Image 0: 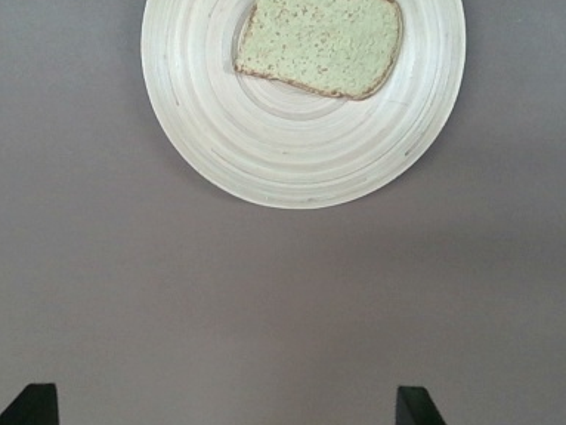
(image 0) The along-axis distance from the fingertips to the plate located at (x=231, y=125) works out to 41.9 cm.
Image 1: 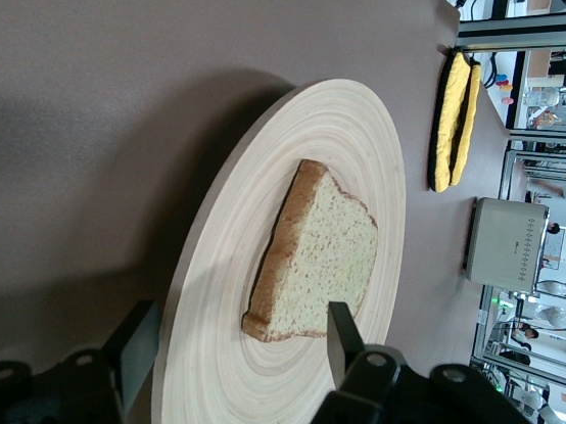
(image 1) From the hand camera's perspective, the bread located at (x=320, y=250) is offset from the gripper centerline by 0.5 cm up.
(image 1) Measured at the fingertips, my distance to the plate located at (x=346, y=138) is 17.5 cm.
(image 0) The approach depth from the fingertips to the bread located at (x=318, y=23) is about 39.0 cm.
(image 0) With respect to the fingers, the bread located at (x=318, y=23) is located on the right.
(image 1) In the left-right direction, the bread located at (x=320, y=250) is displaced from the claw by 4.7 cm right.
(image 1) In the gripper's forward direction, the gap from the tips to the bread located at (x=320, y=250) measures 11.3 cm.
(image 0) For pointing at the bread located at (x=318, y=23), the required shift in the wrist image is up.
